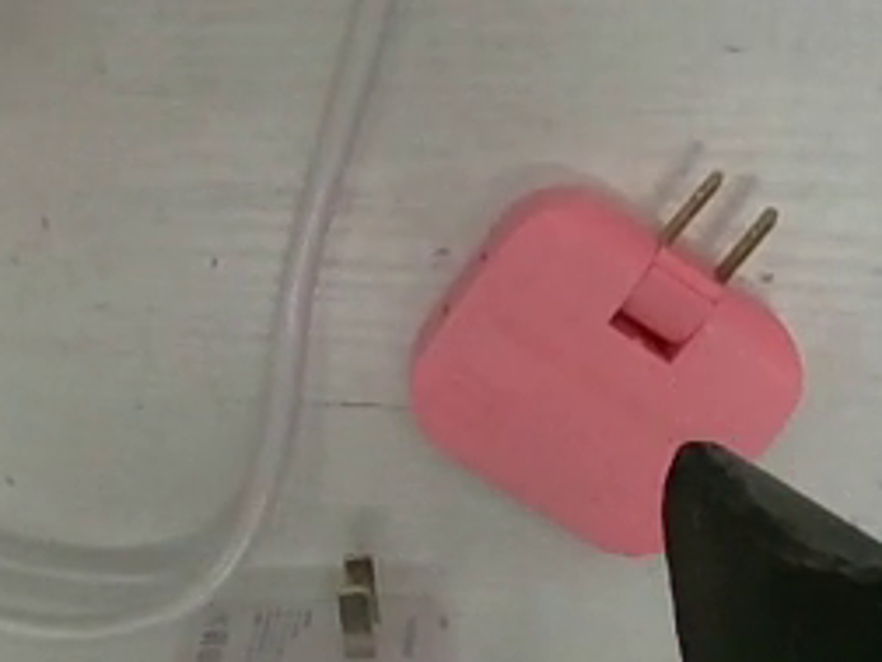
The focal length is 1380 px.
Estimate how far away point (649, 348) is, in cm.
25.9
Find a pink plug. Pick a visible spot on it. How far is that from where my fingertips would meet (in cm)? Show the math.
Where the fingertips would meet: pixel (282, 475), depth ≈ 14.9 cm
Pink plug: pixel (586, 352), depth ≈ 25.9 cm
Forward = object depth − fingertip depth = 25.9 − 14.9 = 11.0 cm
Right of the fingertips ≈ 5.3 cm
Down from the fingertips ≈ -1.1 cm
Straight-line distance = √(forward² + right² + down²) = √(11.0² + 5.3² + (-1.1)²) = 12.3 cm
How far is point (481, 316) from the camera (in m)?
0.26
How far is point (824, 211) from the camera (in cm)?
26.2
